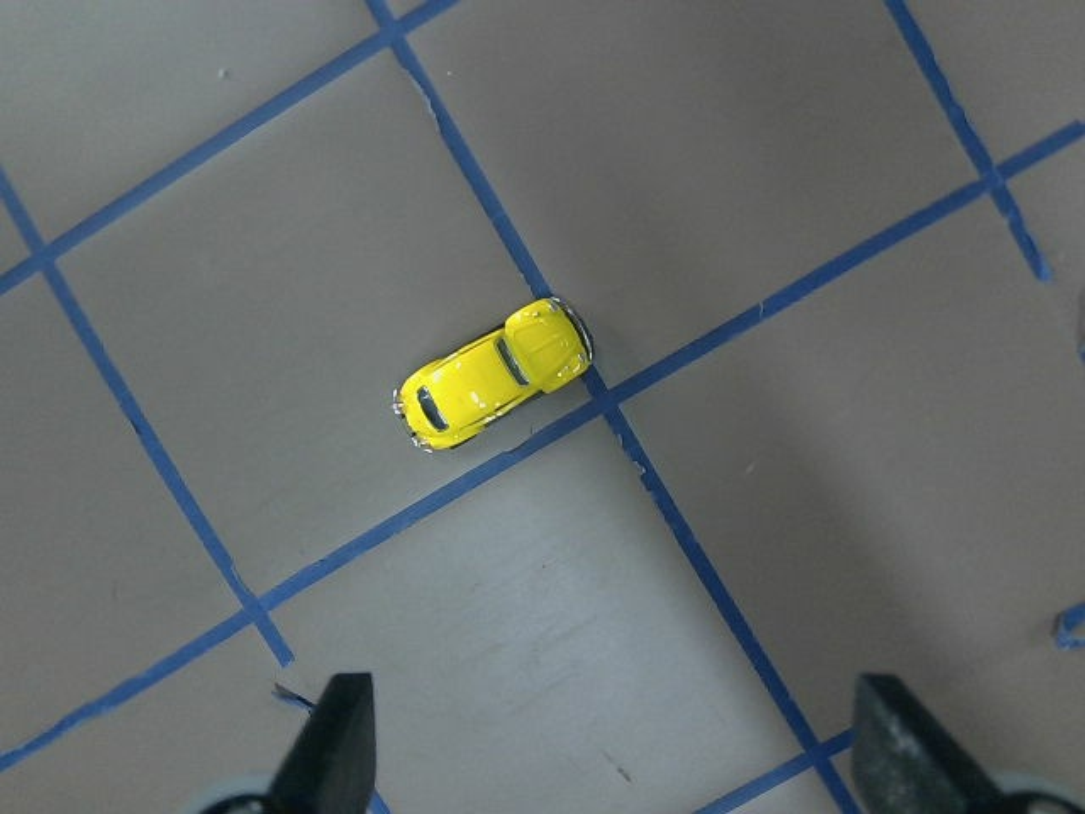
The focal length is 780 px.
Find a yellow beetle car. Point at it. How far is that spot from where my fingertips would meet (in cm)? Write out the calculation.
Where the fingertips would meet: pixel (607, 691), depth: about 16.0 cm
Yellow beetle car: pixel (529, 356), depth: about 38.7 cm
Forward = object depth - fingertip depth = 38.7 - 16.0 = 22.7 cm
Right of the fingertips: about -2.2 cm
Down from the fingertips: about -8.3 cm
Total distance = sqrt(forward^2 + right^2 + down^2) = sqrt(22.7^2 + (-2.2)^2 + (-8.3)^2) = 24.3 cm
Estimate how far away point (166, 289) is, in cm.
41.6
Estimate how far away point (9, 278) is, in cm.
41.8
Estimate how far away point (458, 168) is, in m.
0.405
